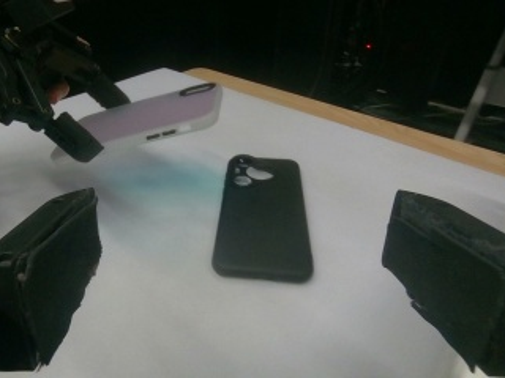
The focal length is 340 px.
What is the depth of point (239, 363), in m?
0.210
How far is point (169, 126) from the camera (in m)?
0.252
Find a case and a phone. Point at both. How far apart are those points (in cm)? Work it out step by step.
Case: at (259, 216), depth ≈ 30.3 cm
Phone: at (149, 122), depth ≈ 27.1 cm
Difference across the image ≈ 12.0 cm
Depth difference = 30.3 - 27.1 = 3.2 cm
Straight-line distance = √(difference across the image² + depth difference²) = √(12.0² + 3.2²) = 12.4 cm
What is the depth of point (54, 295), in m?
0.070
